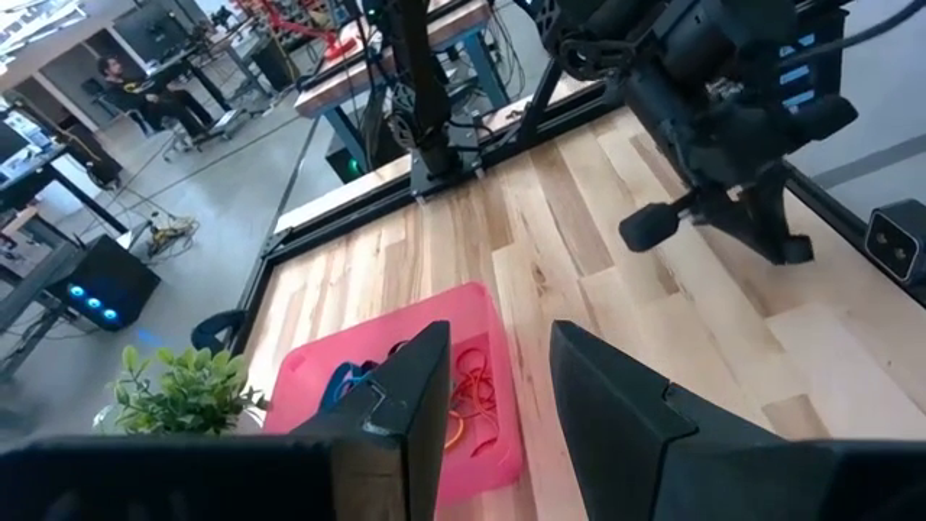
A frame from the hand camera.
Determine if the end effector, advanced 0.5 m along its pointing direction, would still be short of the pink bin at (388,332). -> no
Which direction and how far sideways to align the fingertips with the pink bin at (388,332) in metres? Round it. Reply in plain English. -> Looks like 0.10 m to the left.
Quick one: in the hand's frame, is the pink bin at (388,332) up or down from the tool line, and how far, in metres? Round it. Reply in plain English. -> Move 0.19 m down.
